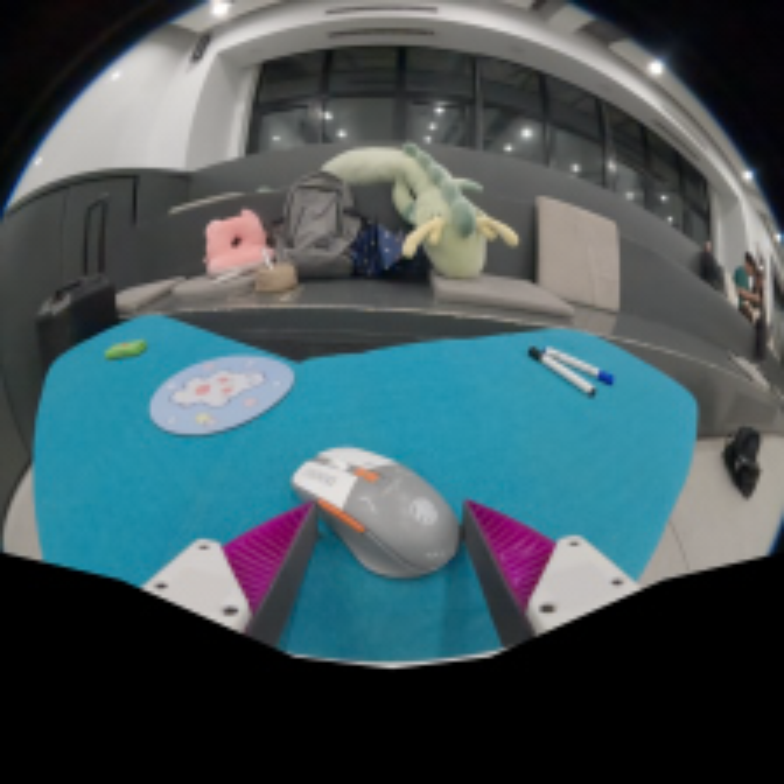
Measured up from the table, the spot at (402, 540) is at 0.03 m.
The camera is 0.18 m above the table.
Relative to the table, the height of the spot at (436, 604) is 0.00 m.
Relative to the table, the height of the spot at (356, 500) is 0.04 m.
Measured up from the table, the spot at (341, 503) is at 0.04 m.
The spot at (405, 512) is 0.04 m above the table.
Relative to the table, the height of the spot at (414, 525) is 0.04 m.
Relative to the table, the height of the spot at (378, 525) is 0.04 m.
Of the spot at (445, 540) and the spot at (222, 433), the spot at (445, 540) is higher.
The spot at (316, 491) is 0.03 m above the table.
